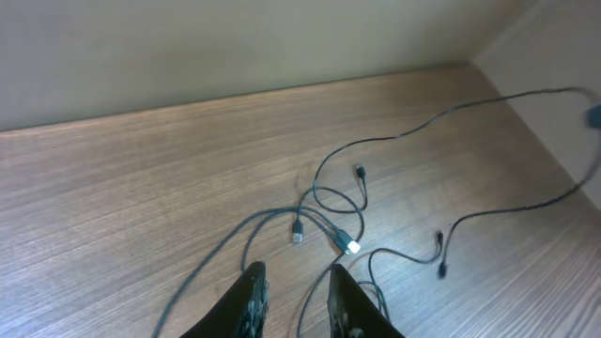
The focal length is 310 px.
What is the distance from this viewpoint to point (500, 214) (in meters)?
0.647

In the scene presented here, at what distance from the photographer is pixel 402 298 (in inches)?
18.42

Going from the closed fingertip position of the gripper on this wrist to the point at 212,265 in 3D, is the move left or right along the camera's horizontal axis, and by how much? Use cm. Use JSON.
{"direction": "left", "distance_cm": 11.3}

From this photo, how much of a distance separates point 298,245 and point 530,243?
52.6 cm

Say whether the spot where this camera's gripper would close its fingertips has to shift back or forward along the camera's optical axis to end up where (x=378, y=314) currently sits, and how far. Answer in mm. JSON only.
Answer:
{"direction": "back", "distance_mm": 34}

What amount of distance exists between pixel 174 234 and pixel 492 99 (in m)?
0.918

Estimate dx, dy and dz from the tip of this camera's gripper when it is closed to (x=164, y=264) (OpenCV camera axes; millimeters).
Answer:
(-167, 83, 279)

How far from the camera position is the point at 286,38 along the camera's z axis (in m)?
0.492

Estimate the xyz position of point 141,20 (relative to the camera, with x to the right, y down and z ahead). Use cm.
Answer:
(-18.6, -17.5, 35.1)

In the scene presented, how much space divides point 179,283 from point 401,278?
33.0 cm

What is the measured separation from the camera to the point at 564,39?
0.775 meters

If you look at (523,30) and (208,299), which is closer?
(208,299)

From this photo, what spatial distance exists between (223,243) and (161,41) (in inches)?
10.87

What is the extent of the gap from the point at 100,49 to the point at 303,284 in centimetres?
39.4

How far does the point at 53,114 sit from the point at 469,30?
88.5 cm

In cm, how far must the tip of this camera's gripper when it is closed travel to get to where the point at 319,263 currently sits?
36.9

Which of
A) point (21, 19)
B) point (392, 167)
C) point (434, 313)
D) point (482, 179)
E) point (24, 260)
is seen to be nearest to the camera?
point (21, 19)

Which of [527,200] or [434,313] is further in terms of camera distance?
[527,200]

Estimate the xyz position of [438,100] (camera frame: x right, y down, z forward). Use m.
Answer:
(0.348, -0.175, 0.770)

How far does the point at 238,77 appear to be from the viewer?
51.7cm

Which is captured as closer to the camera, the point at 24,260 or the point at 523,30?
the point at 24,260

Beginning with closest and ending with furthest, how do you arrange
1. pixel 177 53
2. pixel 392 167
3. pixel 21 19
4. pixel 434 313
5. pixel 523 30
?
pixel 21 19
pixel 177 53
pixel 434 313
pixel 392 167
pixel 523 30

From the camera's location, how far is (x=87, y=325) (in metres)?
0.320

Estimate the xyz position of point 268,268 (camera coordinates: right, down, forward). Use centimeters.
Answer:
(-4.5, 13.5, 41.6)

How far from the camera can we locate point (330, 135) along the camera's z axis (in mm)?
577

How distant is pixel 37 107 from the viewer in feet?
1.260

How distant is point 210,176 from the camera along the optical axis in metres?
0.452
